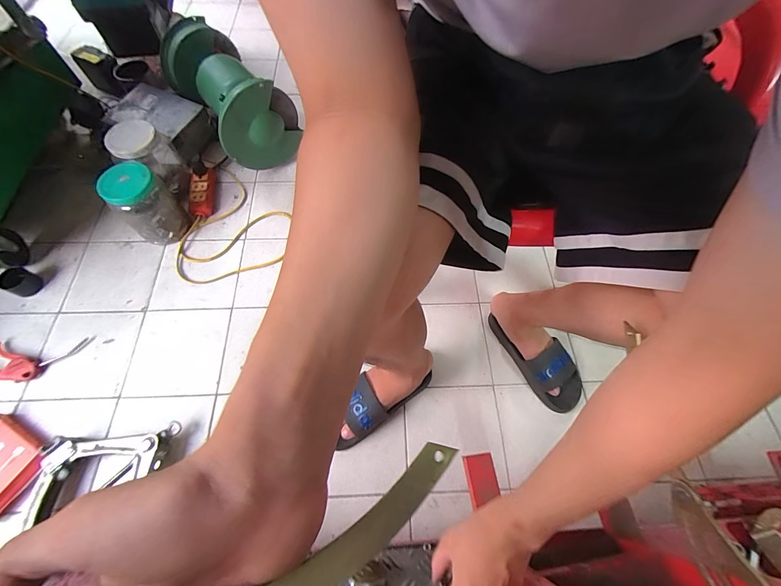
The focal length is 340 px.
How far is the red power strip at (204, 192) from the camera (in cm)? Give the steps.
Opposite edges: (204, 166), (201, 219)
Actual size ≈ 14.3 cm
Apparent size = √((204 − 201)² + (219 − 166)²) = 53 px
Depth = focal length × actual size / apparent size = 340 × 14.3 / 53 = 91.7 cm
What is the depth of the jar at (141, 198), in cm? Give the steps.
Opposite edges: (107, 168), (180, 238)
Actual size ≈ 24.2 cm
Apparent size = √((180 − 107)² + (238 − 168)²) = 101 px
Depth = focal length × actual size / apparent size = 340 × 24.2 / 101 = 81.5 cm
